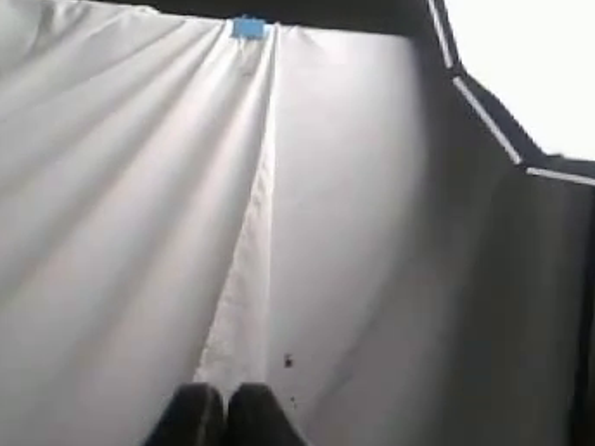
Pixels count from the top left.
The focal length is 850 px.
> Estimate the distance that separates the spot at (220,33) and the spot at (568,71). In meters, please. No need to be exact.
0.5 m
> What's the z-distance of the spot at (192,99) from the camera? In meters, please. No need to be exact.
1.4 m
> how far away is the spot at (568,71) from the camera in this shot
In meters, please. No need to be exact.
1.1 m
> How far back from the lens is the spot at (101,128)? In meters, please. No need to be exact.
1.4 m
